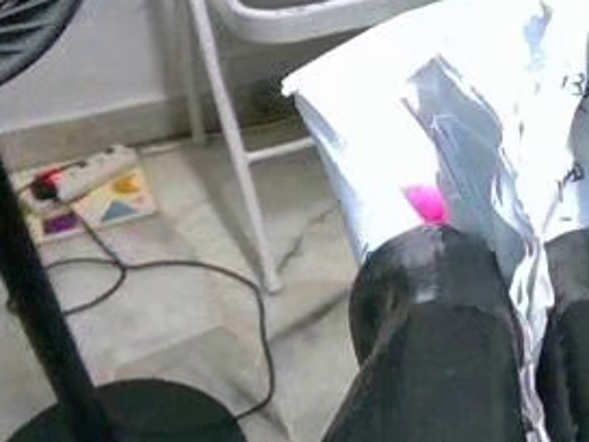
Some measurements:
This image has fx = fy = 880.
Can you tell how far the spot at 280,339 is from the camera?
114.1 cm
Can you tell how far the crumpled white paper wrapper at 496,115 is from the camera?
9.4 cm
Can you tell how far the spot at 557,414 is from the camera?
6.9 cm
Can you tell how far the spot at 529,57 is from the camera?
10.1 cm
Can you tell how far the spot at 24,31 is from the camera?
60.2 cm
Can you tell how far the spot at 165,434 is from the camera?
102.8 cm
